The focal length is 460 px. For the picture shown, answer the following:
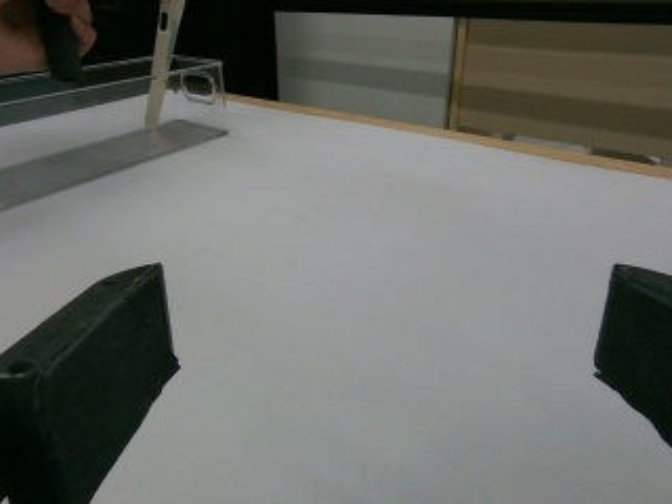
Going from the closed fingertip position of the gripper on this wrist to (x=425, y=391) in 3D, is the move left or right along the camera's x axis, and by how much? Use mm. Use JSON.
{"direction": "right", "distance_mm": 27}

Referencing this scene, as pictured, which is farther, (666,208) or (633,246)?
(666,208)

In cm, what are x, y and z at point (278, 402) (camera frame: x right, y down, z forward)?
(-2.3, 6.1, 18.6)

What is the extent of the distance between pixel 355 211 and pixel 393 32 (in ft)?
4.483

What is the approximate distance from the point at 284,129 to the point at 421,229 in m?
0.260

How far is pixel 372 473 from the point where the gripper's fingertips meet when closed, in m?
0.085

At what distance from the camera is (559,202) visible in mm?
334

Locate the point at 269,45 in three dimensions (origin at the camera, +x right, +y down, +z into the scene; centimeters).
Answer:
(-23.5, -73.7, 162.3)

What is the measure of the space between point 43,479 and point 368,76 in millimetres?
1695

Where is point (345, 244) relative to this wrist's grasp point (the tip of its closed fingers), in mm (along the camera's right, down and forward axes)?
(-4, -11, 179)

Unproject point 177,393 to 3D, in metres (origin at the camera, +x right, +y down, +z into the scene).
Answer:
(-0.066, 0.059, 0.191)

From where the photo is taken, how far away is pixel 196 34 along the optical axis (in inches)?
53.55

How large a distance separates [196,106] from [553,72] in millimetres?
1204

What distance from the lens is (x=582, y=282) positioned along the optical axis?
0.250m

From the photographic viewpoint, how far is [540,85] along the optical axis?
1338mm

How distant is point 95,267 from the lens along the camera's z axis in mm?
273

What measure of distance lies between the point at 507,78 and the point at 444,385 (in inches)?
55.62

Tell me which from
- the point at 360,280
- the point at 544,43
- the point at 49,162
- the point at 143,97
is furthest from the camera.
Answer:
the point at 544,43

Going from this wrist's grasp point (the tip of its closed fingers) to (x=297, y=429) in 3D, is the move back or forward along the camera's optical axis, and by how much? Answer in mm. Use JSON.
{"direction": "forward", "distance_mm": 63}

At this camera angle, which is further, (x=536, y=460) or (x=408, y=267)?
(x=408, y=267)

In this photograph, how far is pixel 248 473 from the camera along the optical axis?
0.160 metres

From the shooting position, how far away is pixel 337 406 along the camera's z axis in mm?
183

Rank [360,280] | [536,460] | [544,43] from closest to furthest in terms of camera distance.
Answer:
[536,460], [360,280], [544,43]

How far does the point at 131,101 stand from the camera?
1.302ft

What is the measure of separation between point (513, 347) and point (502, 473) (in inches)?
2.59

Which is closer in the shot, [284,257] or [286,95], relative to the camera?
[284,257]

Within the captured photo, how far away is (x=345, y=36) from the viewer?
5.263 ft
